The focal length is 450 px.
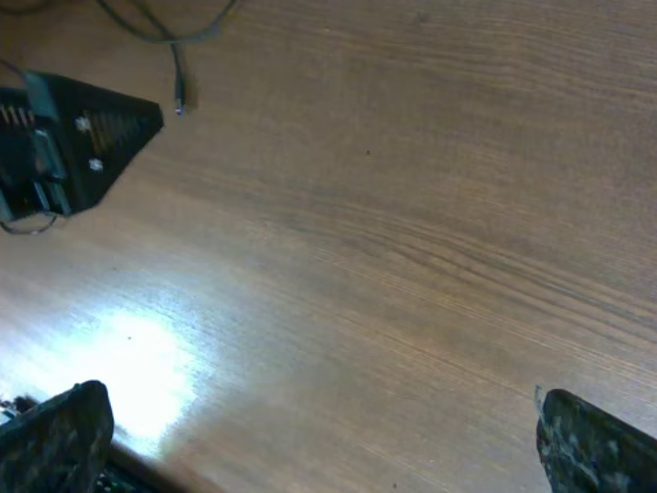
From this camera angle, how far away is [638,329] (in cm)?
32.8

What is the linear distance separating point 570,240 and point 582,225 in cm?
1.5

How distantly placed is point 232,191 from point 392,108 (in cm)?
18.0

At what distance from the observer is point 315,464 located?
0.418 meters

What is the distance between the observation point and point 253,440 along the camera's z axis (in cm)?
44.3

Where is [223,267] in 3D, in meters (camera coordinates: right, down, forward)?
(-0.108, 0.022, 0.459)

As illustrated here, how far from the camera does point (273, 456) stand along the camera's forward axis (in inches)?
17.11

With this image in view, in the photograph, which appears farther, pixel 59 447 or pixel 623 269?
pixel 623 269

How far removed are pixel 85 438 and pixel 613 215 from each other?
370 millimetres

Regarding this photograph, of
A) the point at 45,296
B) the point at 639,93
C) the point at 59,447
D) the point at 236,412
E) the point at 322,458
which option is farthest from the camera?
the point at 45,296

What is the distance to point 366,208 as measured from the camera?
0.407 meters

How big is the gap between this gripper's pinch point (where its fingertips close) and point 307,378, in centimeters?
34.1

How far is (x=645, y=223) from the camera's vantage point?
328 mm

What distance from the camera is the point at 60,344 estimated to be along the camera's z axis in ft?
1.775

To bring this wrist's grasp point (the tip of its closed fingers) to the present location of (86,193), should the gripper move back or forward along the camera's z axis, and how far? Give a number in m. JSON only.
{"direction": "forward", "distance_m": 0.128}

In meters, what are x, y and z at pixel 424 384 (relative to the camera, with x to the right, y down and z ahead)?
(0.084, 0.119, 0.384)

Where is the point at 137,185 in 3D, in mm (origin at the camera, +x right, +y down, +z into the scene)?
(-217, -69, 504)

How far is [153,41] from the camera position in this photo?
501mm

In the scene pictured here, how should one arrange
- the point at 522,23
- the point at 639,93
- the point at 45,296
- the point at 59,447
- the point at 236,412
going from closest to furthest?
the point at 59,447, the point at 639,93, the point at 522,23, the point at 236,412, the point at 45,296

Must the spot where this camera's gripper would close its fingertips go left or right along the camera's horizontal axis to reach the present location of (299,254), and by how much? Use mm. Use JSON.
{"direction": "left", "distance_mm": 28}

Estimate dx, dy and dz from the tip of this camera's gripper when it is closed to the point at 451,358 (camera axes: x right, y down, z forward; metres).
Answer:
(0.104, 0.060, 0.281)

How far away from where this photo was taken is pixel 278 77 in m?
0.443

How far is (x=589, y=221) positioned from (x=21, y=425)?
37.3cm

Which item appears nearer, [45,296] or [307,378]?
[307,378]

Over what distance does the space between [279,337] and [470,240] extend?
0.201 meters

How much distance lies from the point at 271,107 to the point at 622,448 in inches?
16.73

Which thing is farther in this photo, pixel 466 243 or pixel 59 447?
pixel 466 243
